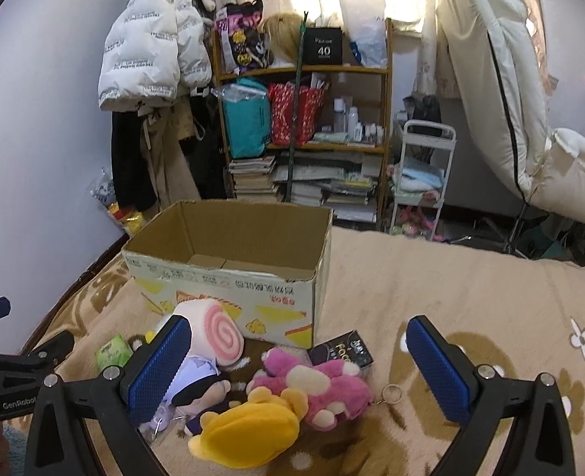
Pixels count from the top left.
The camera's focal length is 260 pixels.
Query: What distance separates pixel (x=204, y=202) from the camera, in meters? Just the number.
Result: 0.371
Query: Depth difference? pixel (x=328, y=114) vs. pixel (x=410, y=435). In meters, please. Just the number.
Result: 0.871
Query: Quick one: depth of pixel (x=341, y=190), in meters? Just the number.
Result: 1.087
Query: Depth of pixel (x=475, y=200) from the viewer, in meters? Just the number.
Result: 1.175
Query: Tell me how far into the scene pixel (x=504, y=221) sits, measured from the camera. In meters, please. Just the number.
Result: 1.151
